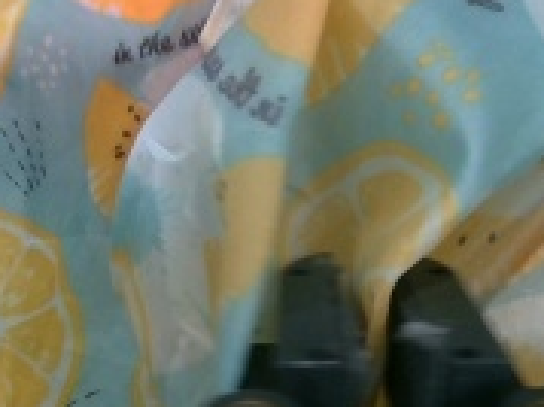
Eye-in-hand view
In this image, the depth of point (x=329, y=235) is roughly 11.8 cm.
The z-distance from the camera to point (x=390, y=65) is 11.2 cm.
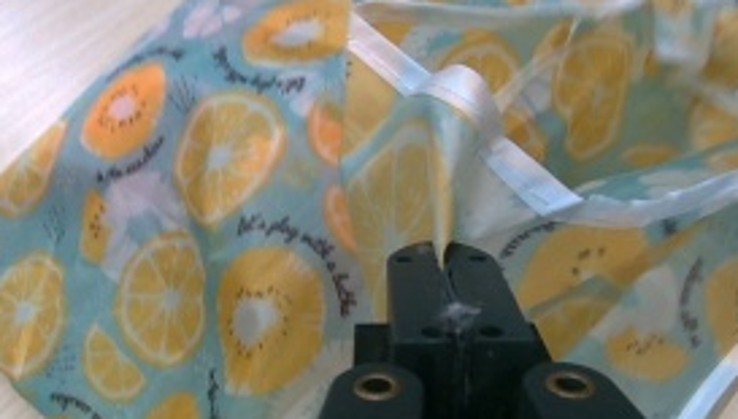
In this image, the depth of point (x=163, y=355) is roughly 23.5 cm.
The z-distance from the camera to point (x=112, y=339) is 24.4 cm.
